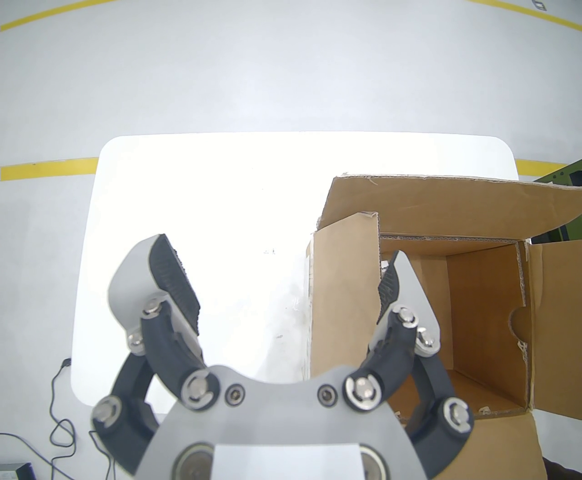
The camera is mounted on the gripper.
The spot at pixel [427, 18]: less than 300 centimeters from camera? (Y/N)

Y.

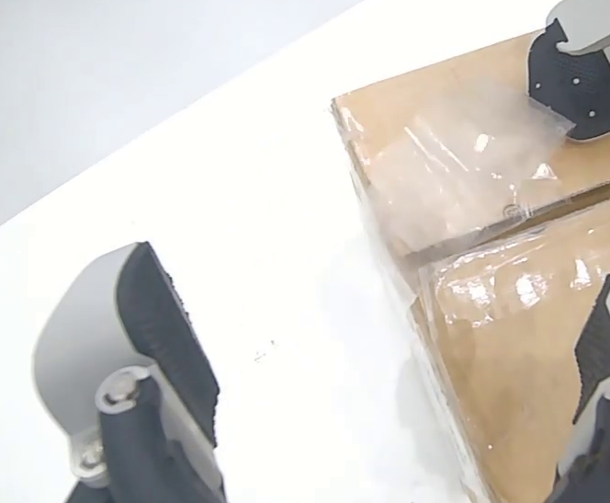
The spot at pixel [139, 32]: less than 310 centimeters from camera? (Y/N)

Y.

